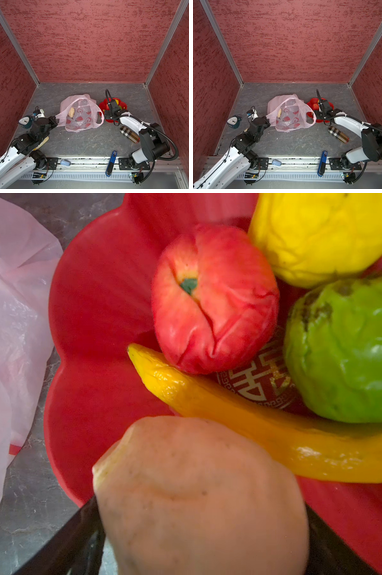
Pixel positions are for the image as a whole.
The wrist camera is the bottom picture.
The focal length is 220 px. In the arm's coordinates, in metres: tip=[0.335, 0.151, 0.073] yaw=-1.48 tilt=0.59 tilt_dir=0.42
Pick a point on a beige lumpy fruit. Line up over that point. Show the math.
Beige lumpy fruit: pixel (196, 487)
Spot straight below the gripper: (188, 501)
Error right in the image ≈ 0.009 m
Error up in the image ≈ 0.016 m
Image right, in the arm's axes = (cos(yaw), sin(yaw)) = (cos(-1.48), sin(-1.48)) = (0.091, -0.996)
Image up, in the arm's axes = (-sin(yaw), cos(yaw)) = (0.996, 0.091)
Move = error right × image right + error up × image up = 0.009 × (0.091, -0.996) + 0.016 × (0.996, 0.091) = (0.017, -0.008) m
Target = tip + move = (0.335, 0.151) + (0.017, -0.008) = (0.352, 0.143) m
Distance to move = √(0.017² + (-0.008)²) = 0.019 m
Lined up before the move (within 0.02 m)? 0.019 < 0.02, so yes
